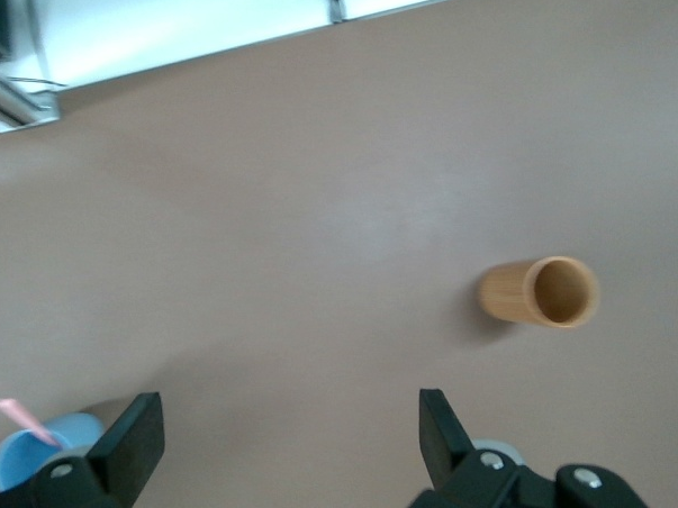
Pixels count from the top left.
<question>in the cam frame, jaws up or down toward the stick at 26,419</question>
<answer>Down.</answer>
